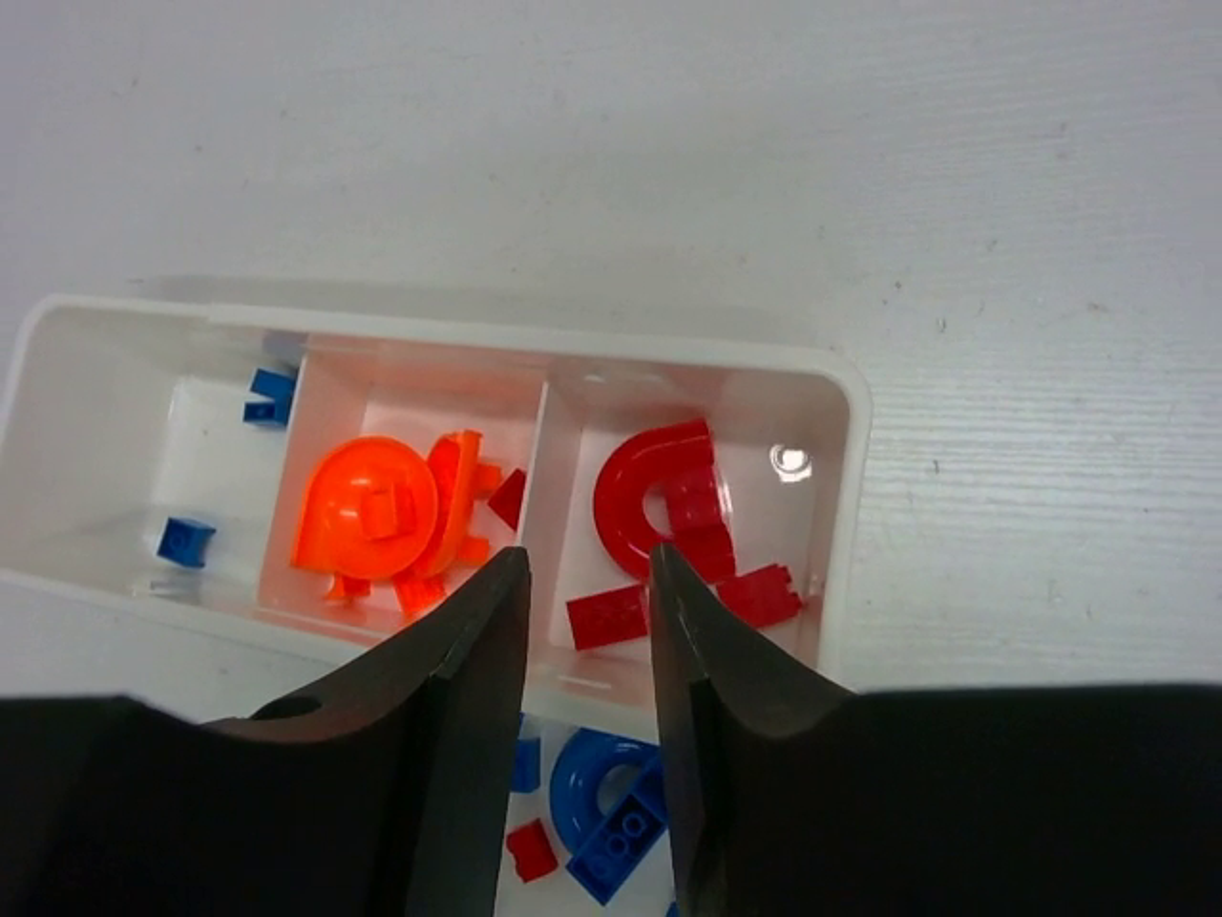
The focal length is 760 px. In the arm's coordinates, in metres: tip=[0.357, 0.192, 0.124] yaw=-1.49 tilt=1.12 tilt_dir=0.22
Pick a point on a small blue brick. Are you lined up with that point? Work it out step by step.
Small blue brick: pixel (184, 539)
Spot straight below the gripper: (687, 589)
Offset right in the image ~ -0.192 m
Offset up in the image ~ 0.023 m
Image right, in the arm's axes = (cos(yaw), sin(yaw)) = (cos(-1.49), sin(-1.49)) = (0.081, -0.997)
Image up, in the arm's axes = (-sin(yaw), cos(yaw)) = (0.997, 0.081)
Move = offset right * image right + offset up * image up = -0.192 * (0.081, -0.997) + 0.023 * (0.997, 0.081) = (0.007, 0.193) m
Goal = tip + move = (0.357, 0.192) + (0.007, 0.193) = (0.364, 0.385) m
Length of the move = sqrt(0.007**2 + 0.193**2) = 0.193 m
Lined up (within 0.02 m)? 0.193 >= 0.02, so no
